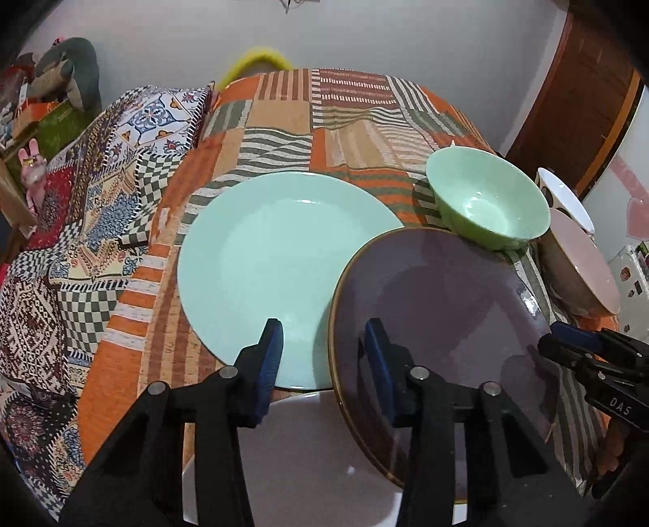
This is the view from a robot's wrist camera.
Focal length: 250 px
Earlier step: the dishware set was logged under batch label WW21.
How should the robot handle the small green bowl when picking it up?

Grip the rim gently and keep it level.

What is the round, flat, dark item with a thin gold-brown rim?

It is a dark purple plate.

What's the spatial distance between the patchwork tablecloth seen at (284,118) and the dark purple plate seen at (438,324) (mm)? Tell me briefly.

Roughly 428 mm in a straight line.

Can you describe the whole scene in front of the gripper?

Several plates and bowls in mint, purple, pink and white rest on a colorful patterned cloth. Black gripper parts reach in from the bottom and right edges. Behind them are a plain pale wall, a brown wooden door and some toys at the left.

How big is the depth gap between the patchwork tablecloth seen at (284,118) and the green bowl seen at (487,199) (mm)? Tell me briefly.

That's about 159 mm.

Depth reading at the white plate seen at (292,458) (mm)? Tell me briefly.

Close to 104 mm.

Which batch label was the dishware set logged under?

WW21

